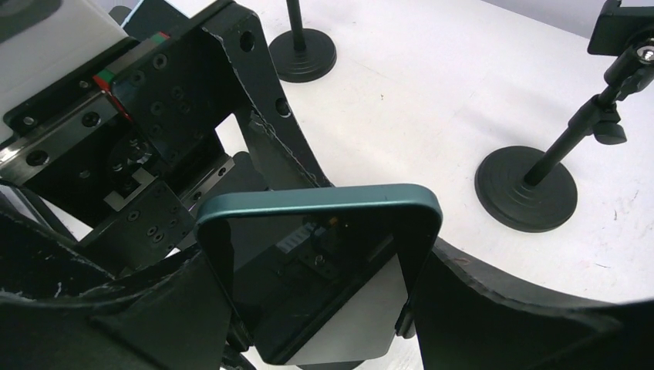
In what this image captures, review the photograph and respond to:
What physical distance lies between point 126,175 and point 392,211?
106 millimetres

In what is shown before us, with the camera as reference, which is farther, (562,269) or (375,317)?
(562,269)

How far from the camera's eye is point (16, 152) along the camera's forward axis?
3.97 inches

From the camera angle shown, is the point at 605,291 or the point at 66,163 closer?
the point at 66,163

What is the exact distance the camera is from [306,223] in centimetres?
9.3

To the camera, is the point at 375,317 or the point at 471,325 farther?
the point at 375,317

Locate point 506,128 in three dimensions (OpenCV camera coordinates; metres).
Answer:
(0.242, -0.081, 0.447)

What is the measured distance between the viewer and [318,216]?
3.60 inches

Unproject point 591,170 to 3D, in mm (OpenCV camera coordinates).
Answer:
(326, -21, 406)

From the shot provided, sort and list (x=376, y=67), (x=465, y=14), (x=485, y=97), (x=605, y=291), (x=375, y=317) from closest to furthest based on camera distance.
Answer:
(x=375, y=317), (x=605, y=291), (x=485, y=97), (x=376, y=67), (x=465, y=14)

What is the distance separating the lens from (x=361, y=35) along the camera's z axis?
560mm

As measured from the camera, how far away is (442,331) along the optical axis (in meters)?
0.104

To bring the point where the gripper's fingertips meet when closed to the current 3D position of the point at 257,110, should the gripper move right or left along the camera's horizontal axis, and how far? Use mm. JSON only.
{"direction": "left", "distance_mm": 28}

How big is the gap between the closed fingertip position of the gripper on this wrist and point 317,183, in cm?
2.5

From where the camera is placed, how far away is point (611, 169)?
405 millimetres

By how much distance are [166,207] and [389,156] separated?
332 mm

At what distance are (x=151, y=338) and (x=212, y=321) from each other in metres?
0.039

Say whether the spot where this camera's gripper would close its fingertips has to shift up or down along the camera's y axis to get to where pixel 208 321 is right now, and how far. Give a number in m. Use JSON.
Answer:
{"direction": "down", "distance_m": 0.024}

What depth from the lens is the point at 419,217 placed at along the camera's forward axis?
3.69 inches

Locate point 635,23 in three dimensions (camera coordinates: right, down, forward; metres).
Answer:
(0.221, -0.118, 0.237)

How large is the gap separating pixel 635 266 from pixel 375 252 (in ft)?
1.307

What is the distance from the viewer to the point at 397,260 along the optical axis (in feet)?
0.355

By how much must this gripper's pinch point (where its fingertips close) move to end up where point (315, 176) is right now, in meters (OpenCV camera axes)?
(-0.005, -0.024, 0.013)

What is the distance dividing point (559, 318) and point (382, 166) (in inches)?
15.02

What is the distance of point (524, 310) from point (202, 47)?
0.126m

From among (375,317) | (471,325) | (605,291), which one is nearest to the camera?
(471,325)

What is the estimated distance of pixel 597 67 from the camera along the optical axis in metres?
0.491
